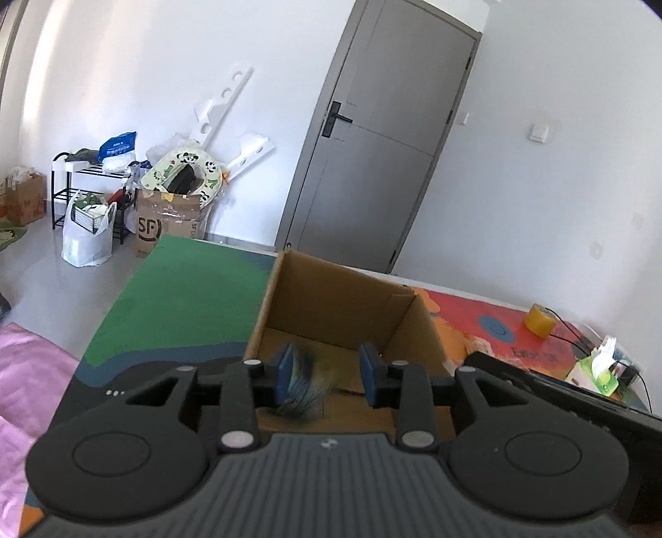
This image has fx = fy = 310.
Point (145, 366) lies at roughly 0.242 m from the camera.
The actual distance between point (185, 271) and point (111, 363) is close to 0.191 m.
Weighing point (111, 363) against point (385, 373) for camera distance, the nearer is point (385, 373).
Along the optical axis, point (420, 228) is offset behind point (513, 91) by 0.780 m.
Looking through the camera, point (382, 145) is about 1.803 m away.
